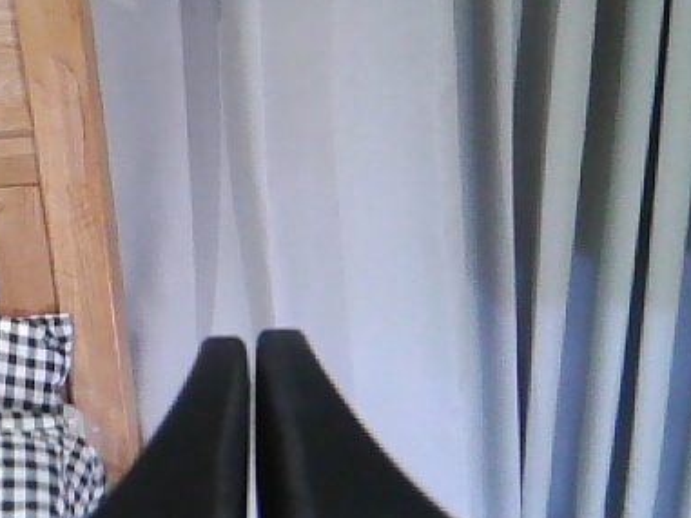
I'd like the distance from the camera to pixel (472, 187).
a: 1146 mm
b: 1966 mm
a
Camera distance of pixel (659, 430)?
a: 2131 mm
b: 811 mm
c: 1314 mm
c
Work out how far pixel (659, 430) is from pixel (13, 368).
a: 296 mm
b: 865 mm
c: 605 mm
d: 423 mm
b
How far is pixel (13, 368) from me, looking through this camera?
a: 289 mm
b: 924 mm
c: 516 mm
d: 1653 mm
b
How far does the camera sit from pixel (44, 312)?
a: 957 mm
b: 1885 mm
a
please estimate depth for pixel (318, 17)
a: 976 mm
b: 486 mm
a
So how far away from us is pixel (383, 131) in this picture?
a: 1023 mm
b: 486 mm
a
